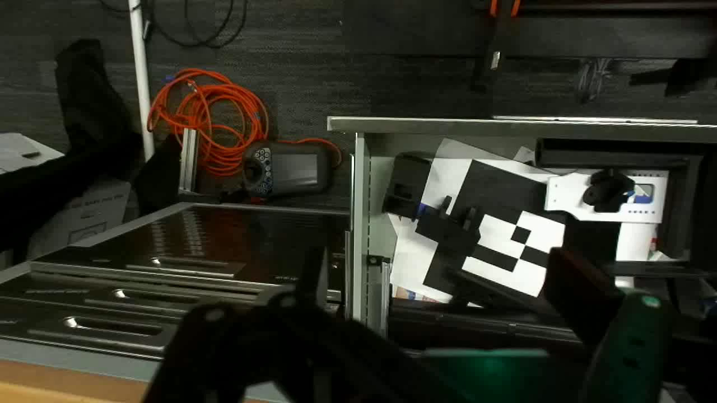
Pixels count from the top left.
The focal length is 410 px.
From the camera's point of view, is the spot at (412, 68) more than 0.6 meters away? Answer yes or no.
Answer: yes
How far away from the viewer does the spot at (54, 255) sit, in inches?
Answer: 30.4 inches
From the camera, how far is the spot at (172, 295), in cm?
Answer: 65.4 centimeters
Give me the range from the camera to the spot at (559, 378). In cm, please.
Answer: 9.1 centimeters
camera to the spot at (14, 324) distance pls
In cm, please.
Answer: 56.7 centimeters
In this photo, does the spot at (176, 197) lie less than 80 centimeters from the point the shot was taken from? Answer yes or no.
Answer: no
